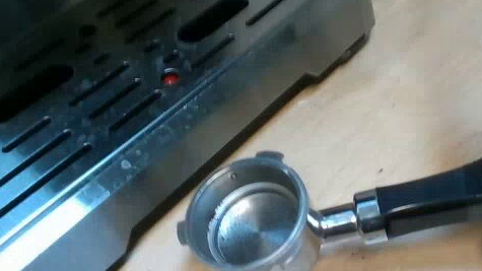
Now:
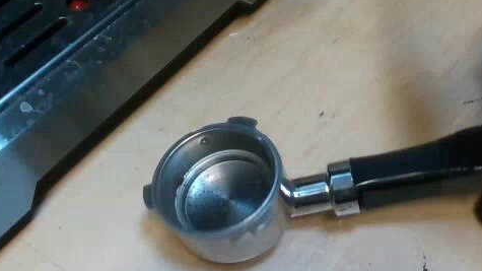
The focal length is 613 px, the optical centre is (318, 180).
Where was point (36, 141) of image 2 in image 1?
[132, 193]
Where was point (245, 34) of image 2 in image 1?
[312, 101]
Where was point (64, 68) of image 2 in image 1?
[158, 132]
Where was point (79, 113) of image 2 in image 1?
[169, 170]
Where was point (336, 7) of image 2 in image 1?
[394, 76]
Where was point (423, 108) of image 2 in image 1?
hidden
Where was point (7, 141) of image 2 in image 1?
[109, 193]
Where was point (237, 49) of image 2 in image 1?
[305, 115]
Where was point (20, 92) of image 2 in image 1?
[122, 152]
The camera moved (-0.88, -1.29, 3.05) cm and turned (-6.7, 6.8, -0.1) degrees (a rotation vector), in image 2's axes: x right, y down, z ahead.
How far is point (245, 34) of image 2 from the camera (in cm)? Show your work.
Match in image 1: (312, 101)
Lens distortion: small
With the camera's turn undone = (312, 101) rotated by (6.7, -6.8, 0.1) degrees = (238, 26)
Disparity in y = 26 - 34 = -8 px, too small to triangulate
Depth ≈ 37.6 cm
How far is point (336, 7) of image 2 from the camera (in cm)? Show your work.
Match in image 1: (394, 76)
Lens distortion: small
With the camera's turn undone = (394, 76) rotated by (6.7, -6.8, 0.1) degrees = (322, 2)
Disparity in x = 322 - 336 = -14 px
Pixels from centre = 322 - 318 = 4 px
Depth = (focal length × move right - pixels from centre × move ahead) / disparity = (613 × (-0.88) - 4 × 3.05) / (-14) = (-539.44 - 12.2) / (-14) = -551.64 / (-14) = 39.4 cm
